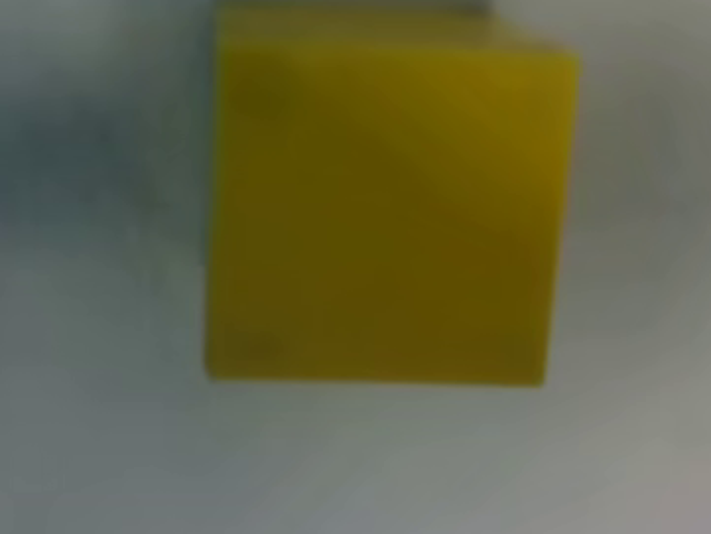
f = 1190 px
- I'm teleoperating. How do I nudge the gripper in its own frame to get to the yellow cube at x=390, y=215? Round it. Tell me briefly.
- 0.01 meters to the right, 0.02 meters up and 0.02 meters forward from the fingertips.
